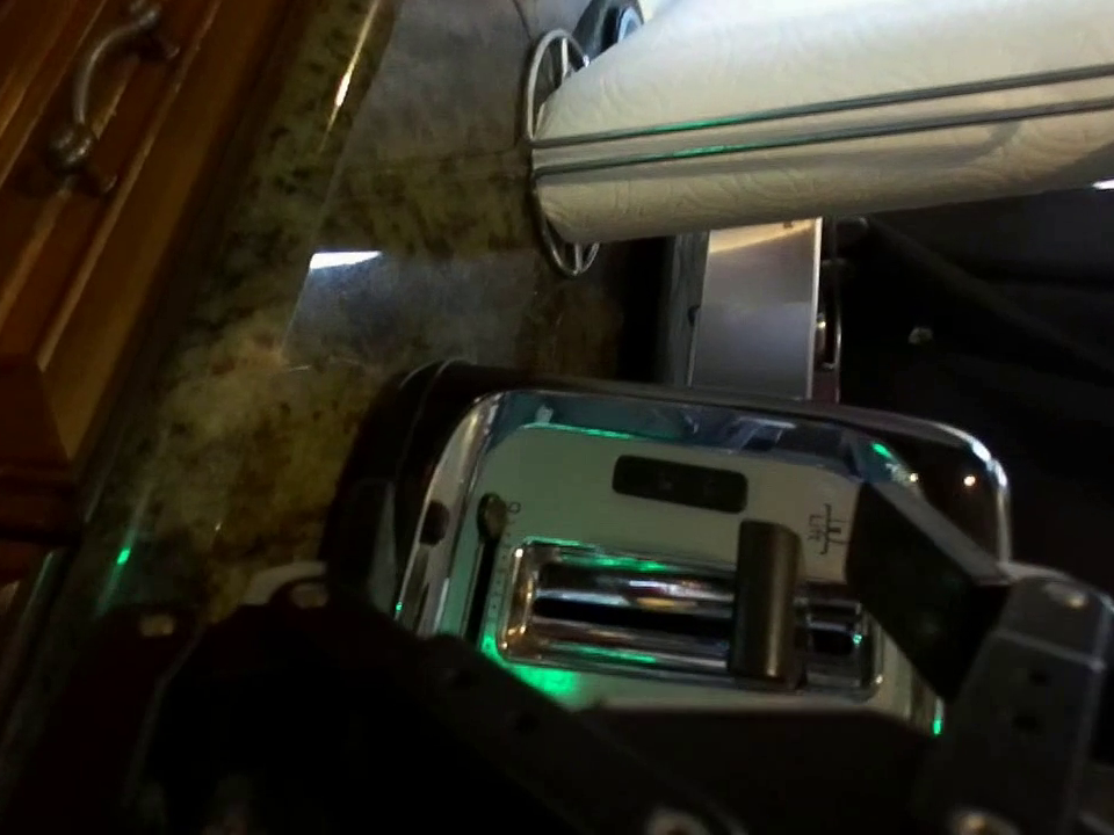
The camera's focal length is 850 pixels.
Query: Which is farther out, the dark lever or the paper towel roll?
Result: The paper towel roll
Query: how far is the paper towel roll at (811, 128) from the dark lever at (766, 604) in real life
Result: Roughly 23.6 cm
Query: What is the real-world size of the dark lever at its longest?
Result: Roughly 3.9 cm
